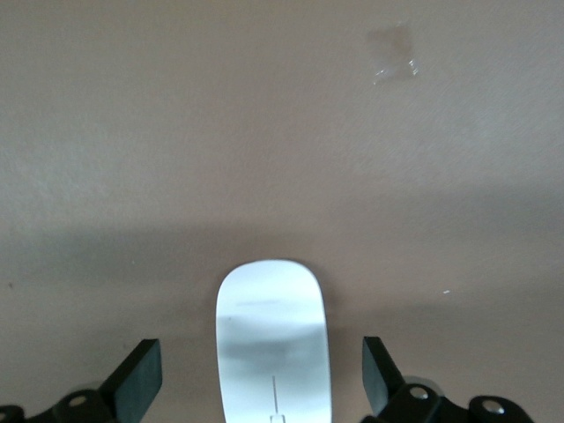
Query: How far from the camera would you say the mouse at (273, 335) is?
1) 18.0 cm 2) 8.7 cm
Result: 1
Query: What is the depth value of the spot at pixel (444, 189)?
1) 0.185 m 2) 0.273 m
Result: 1
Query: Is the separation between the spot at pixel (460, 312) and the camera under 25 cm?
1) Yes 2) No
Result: 1
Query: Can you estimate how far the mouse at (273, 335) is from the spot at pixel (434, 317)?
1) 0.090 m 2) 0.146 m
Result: 1
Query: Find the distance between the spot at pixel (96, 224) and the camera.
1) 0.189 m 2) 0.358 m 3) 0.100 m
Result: 1
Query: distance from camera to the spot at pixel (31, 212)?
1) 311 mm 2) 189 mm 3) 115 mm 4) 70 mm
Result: 2
